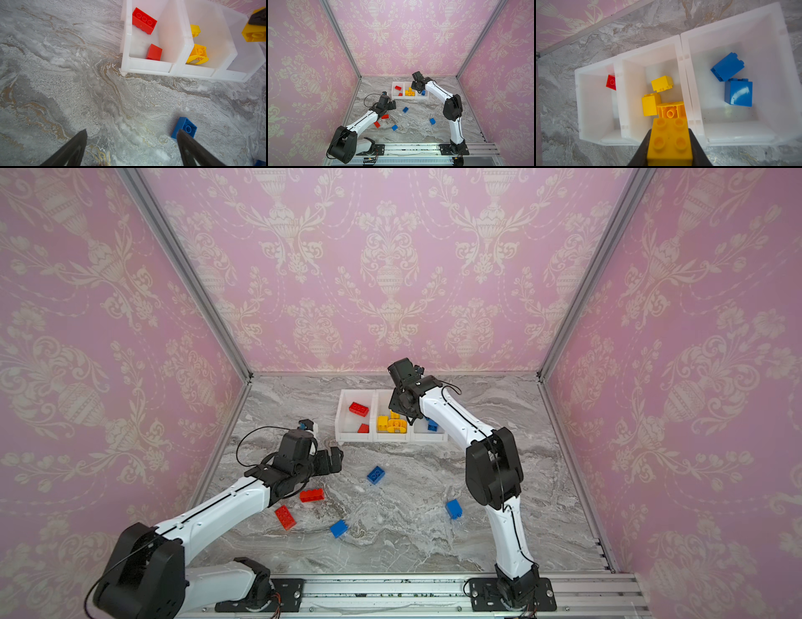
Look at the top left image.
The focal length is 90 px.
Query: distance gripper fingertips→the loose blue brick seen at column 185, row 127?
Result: about 15.3 centimetres
